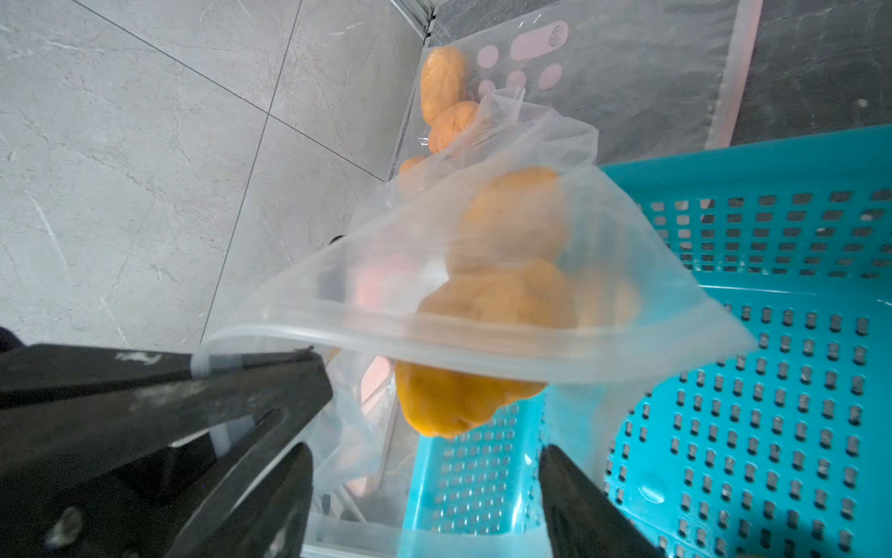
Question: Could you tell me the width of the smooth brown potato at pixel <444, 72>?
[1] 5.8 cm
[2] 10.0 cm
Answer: [1] 5.8 cm

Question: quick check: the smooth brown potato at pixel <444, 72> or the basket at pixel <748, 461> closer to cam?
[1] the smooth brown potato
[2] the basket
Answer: [2] the basket

